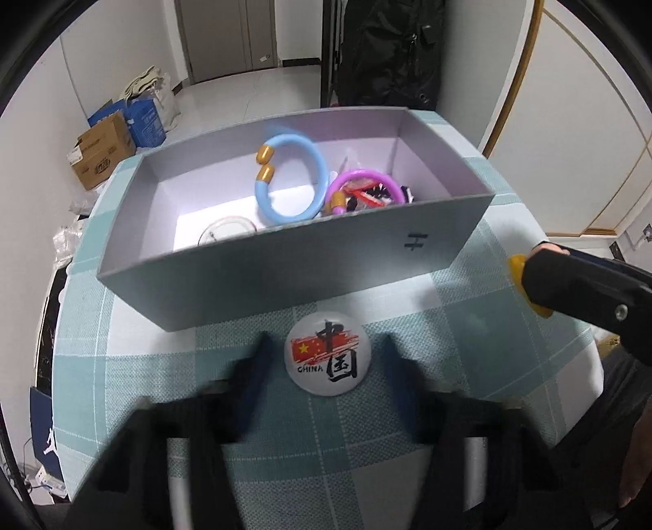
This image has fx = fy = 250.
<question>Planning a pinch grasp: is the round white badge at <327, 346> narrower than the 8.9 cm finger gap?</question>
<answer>Yep.</answer>
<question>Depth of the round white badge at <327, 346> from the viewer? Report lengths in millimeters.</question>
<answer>115 mm from the camera.</answer>
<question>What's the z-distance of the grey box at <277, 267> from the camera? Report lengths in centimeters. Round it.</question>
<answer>About 10 cm.</answer>
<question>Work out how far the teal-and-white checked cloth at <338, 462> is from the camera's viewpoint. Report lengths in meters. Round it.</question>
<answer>Somewhere near 0.09 m.</answer>
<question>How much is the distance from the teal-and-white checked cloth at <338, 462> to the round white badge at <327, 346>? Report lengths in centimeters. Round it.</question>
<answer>I'd say 6 cm.</answer>
